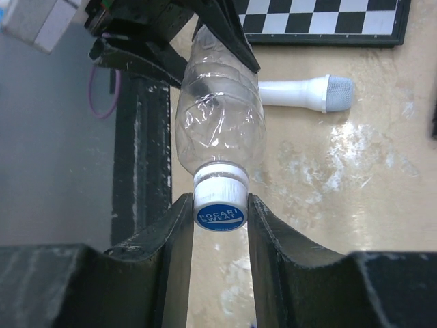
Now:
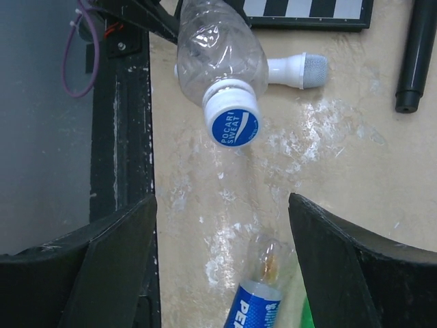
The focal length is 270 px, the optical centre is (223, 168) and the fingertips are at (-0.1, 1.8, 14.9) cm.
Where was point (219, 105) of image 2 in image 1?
[205, 197]
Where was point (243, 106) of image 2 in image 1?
[228, 201]
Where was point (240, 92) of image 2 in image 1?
[227, 183]
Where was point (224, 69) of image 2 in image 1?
[216, 149]
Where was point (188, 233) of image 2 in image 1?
[204, 260]
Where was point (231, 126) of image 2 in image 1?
[216, 217]
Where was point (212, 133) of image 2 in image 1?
[197, 219]
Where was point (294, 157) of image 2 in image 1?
[315, 186]
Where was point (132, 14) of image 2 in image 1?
[137, 68]
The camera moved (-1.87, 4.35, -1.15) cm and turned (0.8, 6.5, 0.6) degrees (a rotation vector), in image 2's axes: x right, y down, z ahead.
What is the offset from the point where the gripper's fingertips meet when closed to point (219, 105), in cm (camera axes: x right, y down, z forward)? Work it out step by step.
In image 1: (205, 197)
Lens distortion: small
Without the rotation = (205, 197) rotated by (-0.8, -6.5, -0.6) degrees = (174, 202)
Disparity in y = 202 − 105 = 97 px
Pixels from centre = 202 − 168 = 34 px
Depth = (focal length × move down − pixels from centre × move ahead) / disparity = (270 × 4.35 − 34 × (-1.15)) / 97 = (1174.5 − (-39.1)) / 97 = 1213.6 / 97 = 12.5 cm
Right of the camera = (x − centre x) × depth / focal length = (219 − 223) × 12.5 / 270 = -0.2 cm
Down from the camera = (y − centre y) × depth / focal length = (105 − 168) × 12.5 / 270 = -2.9 cm
Offset = (right, down, depth) − fingertips = (-0.2, -2.9, 12.5) − (-0.1, 1.8, 14.9) = (-0.1, -4.7, -2.4) cm
Would the fingertips close on that exact spot? no
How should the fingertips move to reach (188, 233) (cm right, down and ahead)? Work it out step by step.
In image 1: (204, 260)
Lens distortion: small
Without the rotation = (204, 260) rotated by (-0.8, -6.5, -0.6) degrees = (174, 266)
Disparity in y = 266 − 233 = 33 px
Pixels from centre = 266 − 168 = 98 px
Depth = (focal length × move down − pixels from centre × move ahead) / disparity = (270 × 4.35 − 98 × (-1.15)) / 33 = (1174.5 − (-112.7)) / 33 = 1287.2 / 33 = 39.0 cm
Right of the camera ≈ -5.2 cm
Down from the camera ≈ 9.4 cm
Offset = (right, down, depth) − fingertips = (-5.2, 9.4, 39.0) − (-0.1, 1.8, 14.9) = (-5.1, 7.6, 24.1) cm
Would the fingertips close on that exact spot? no
